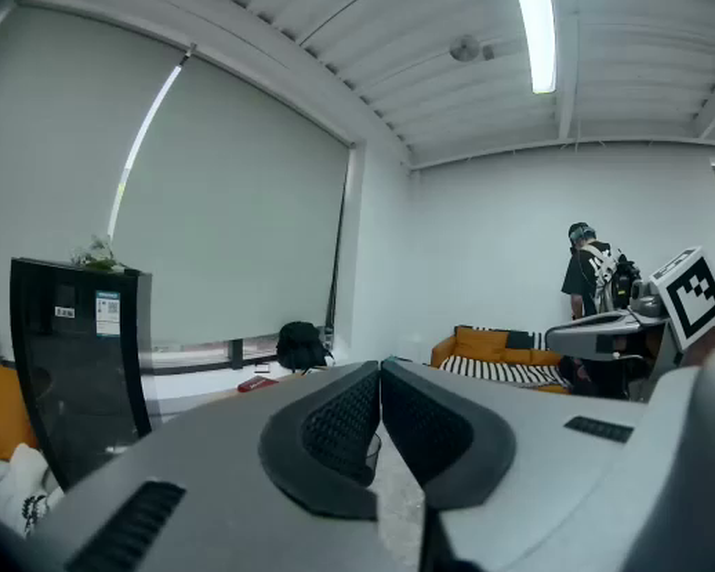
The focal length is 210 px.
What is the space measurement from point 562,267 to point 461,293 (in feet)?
3.677

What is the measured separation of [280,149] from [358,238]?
1.015m

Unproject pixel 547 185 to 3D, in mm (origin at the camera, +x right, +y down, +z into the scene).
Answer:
(2036, -1041, 1556)

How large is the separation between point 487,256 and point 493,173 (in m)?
1.027

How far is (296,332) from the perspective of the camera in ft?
5.290

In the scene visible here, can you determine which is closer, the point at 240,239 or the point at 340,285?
the point at 240,239

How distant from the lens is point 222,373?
125.5cm

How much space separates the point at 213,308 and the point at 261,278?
395mm

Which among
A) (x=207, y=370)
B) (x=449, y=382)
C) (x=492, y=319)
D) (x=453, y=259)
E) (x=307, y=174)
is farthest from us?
(x=453, y=259)

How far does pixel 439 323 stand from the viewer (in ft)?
7.767

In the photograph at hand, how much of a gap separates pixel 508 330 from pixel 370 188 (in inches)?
80.73

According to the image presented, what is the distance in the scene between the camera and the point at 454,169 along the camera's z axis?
7.429 feet

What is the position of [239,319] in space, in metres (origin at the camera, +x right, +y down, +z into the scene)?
(-0.814, 0.244, 1.364)

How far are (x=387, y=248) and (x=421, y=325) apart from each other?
1061 millimetres

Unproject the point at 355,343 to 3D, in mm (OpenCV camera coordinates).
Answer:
(-23, 539, 1947)

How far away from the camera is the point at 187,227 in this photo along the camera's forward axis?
1.043 meters

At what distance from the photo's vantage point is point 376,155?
80.04 inches

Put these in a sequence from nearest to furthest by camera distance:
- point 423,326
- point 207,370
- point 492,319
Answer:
point 207,370, point 492,319, point 423,326

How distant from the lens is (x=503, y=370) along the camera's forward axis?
1.473 metres

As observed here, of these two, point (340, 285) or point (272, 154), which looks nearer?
point (272, 154)

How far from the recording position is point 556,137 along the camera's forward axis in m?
1.311

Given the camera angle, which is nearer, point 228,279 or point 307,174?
point 228,279

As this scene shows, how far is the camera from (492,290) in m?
1.988
